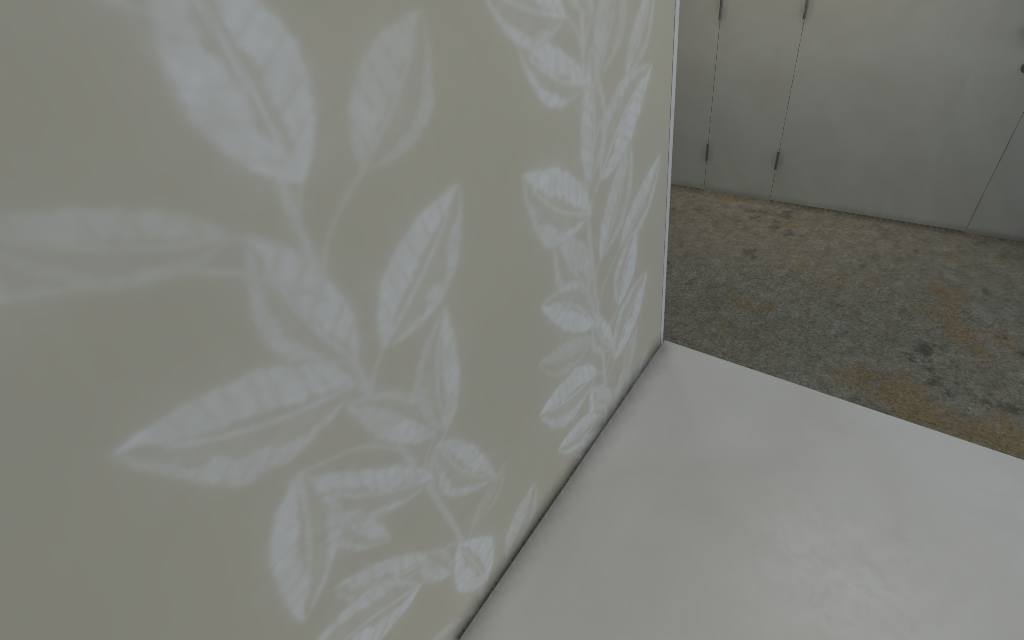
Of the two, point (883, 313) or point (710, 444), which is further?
point (883, 313)

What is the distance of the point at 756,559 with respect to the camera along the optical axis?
740 mm

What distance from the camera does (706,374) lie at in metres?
1.008

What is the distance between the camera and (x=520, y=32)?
45.8 centimetres

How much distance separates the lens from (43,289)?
0.246 meters

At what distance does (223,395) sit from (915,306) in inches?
109.60

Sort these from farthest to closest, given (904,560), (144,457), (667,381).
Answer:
1. (667,381)
2. (904,560)
3. (144,457)

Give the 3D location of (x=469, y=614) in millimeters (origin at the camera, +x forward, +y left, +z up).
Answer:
(739, 62, -428)

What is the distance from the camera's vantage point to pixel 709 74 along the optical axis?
285.9cm

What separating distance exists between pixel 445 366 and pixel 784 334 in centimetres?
217.6

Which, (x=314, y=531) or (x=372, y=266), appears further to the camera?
(x=314, y=531)

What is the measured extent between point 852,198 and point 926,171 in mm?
338

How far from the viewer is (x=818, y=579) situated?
2.323 feet

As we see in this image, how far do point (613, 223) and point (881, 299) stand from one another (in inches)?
87.98

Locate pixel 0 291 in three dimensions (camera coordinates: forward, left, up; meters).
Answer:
(0.234, 0.235, 0.013)

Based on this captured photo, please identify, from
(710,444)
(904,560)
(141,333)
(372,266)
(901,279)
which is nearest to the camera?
(141,333)

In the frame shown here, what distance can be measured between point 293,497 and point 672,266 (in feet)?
8.575

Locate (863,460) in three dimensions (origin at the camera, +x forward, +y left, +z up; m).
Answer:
(0.826, -0.571, -0.228)

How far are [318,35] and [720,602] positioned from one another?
803 mm

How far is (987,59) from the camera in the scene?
216.6 cm

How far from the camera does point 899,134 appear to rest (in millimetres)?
2506

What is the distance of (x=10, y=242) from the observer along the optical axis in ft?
0.760

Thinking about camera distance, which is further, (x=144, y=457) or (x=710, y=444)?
(x=710, y=444)
